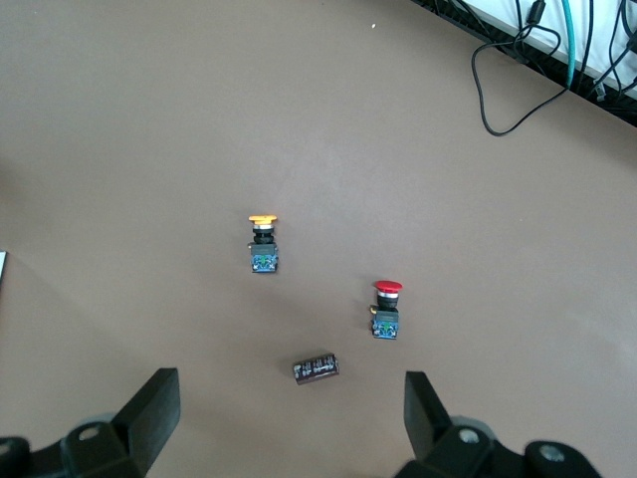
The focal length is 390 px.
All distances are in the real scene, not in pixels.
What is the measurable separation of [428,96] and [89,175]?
509 millimetres

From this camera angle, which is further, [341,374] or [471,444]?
[341,374]

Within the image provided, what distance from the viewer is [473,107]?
1.816 feet

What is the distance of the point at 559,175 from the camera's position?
55.6cm

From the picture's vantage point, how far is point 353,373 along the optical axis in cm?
56.7

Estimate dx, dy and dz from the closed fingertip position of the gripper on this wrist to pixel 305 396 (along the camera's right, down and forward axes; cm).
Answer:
(-1.3, 17.2, 40.5)

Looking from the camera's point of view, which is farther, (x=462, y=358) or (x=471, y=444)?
(x=462, y=358)

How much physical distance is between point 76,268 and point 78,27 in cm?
35.1

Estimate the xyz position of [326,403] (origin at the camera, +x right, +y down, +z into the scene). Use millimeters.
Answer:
(9, 242, 569)

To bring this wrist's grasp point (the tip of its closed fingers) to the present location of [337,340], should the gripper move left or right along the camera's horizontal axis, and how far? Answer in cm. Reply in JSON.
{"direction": "right", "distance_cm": 3.6}

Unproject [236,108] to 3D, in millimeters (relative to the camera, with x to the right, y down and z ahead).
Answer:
(-122, -192, 556)

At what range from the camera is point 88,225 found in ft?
1.849

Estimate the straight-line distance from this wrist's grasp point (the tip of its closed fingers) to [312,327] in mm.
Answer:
407

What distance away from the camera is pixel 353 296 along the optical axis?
56.4 cm

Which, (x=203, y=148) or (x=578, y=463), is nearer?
(x=578, y=463)

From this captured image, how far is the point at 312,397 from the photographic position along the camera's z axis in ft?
1.867

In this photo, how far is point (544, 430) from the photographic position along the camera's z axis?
56.8 cm

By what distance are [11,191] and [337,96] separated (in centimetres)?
50.0

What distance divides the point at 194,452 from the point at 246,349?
0.177 metres

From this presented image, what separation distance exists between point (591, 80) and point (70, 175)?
2.568 feet

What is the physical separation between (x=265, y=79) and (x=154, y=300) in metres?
0.361

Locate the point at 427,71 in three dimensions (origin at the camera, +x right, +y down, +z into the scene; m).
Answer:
(0.154, -0.244, 0.552)

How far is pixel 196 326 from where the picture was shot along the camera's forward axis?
567 millimetres

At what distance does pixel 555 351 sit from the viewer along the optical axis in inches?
22.22

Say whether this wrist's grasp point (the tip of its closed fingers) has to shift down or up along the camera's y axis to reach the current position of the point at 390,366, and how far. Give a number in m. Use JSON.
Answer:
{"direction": "down", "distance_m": 0.127}
